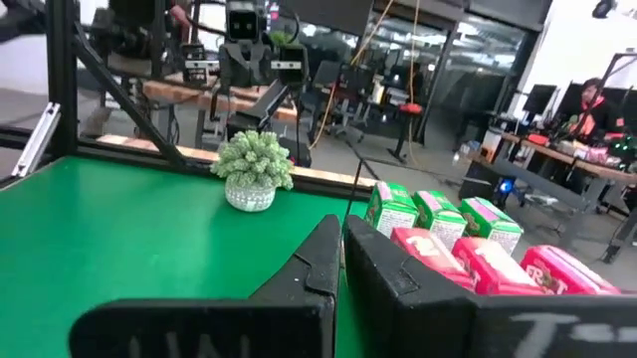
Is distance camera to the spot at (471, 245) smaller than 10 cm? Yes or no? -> no
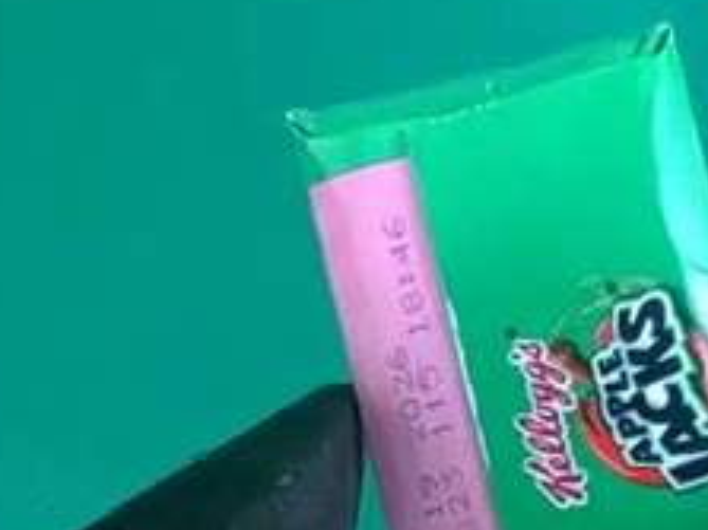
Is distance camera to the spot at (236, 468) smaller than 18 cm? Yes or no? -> yes
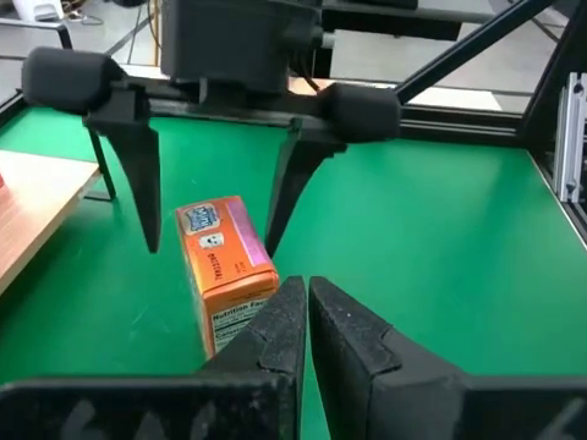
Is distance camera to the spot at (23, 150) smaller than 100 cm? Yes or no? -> yes
